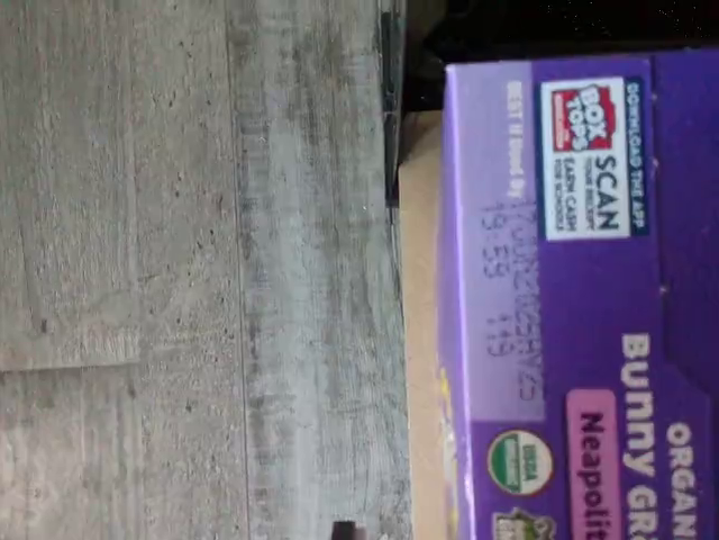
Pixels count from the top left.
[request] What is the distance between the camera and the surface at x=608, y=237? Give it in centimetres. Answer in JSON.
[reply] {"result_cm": 10.5}
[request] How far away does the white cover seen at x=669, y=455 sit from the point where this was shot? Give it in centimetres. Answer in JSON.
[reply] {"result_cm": null}
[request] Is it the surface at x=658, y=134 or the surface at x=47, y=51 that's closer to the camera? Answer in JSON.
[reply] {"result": "surface at x=658, y=134"}
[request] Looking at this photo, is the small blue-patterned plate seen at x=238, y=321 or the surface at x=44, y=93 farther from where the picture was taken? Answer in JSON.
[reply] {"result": null}
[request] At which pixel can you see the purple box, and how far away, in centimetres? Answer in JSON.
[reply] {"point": [573, 303], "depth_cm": 10.6}
